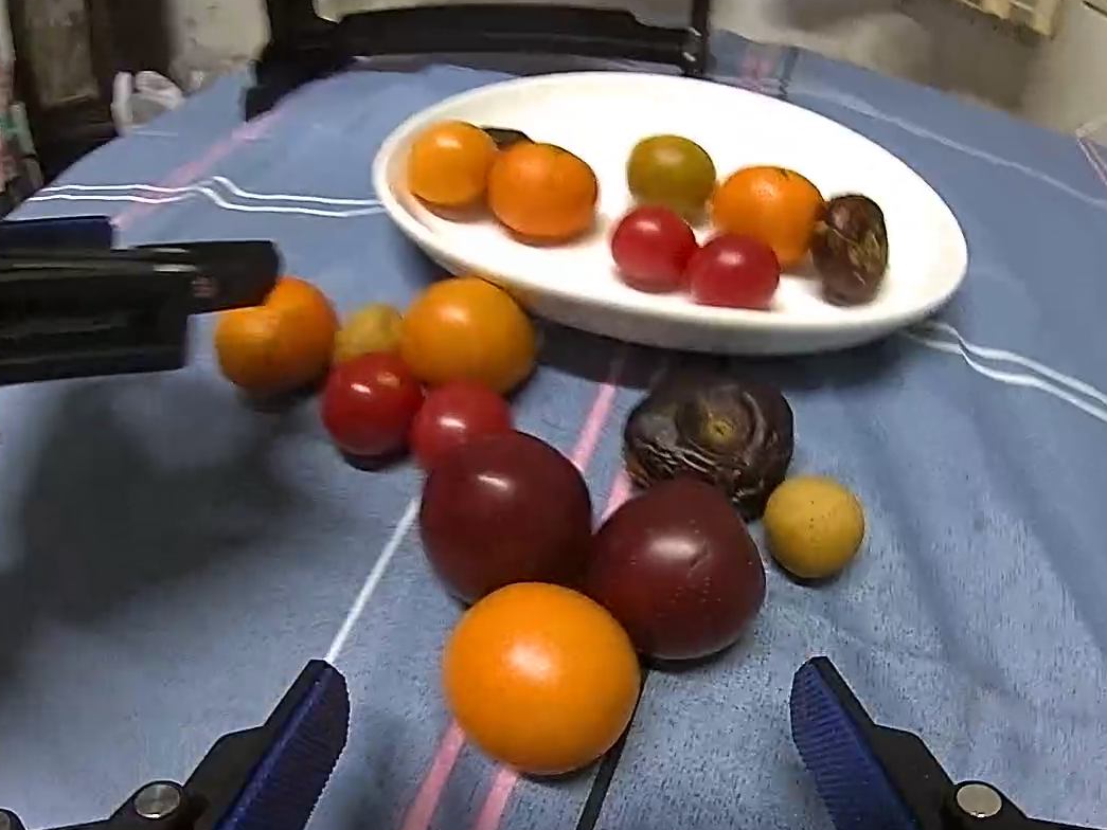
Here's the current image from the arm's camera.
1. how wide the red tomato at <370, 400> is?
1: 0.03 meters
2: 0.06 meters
1
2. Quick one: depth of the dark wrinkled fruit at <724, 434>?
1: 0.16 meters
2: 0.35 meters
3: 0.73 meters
1
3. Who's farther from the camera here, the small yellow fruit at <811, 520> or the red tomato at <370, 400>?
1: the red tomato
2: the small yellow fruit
1
